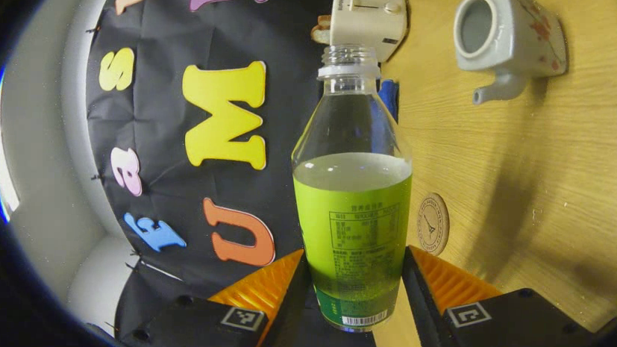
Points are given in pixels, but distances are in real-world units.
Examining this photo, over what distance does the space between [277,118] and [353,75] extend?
570mm

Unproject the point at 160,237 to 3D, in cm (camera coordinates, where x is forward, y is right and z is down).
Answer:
(90.6, -68.9, 34.2)

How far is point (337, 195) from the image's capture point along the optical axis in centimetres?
9.4

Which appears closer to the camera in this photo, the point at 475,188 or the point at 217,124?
the point at 475,188

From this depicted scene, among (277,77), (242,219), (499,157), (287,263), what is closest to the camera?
(287,263)

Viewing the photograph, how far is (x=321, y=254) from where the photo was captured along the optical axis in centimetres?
11.0

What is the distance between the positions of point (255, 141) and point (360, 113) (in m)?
0.609

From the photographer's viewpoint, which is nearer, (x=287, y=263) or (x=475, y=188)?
(x=287, y=263)

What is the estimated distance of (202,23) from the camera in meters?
0.580

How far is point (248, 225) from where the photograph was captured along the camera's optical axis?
31.66 inches

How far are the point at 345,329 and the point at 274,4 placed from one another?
779 millimetres

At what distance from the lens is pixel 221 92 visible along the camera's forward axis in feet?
2.086

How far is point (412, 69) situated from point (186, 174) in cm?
78.2

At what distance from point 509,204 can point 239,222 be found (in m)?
0.794

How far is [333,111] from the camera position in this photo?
0.333 ft

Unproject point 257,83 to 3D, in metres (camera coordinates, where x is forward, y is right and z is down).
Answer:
(0.613, -0.153, -0.279)

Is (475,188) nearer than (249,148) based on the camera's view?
Yes

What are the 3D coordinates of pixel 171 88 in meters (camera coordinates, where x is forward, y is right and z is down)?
(0.667, -0.483, -0.305)

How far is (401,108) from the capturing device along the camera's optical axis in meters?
0.436

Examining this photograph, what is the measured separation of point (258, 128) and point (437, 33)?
0.531 m

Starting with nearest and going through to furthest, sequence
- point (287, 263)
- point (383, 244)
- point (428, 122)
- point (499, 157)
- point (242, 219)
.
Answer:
point (383, 244) → point (287, 263) → point (499, 157) → point (428, 122) → point (242, 219)

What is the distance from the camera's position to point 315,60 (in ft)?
1.894

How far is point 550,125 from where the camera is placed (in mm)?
95
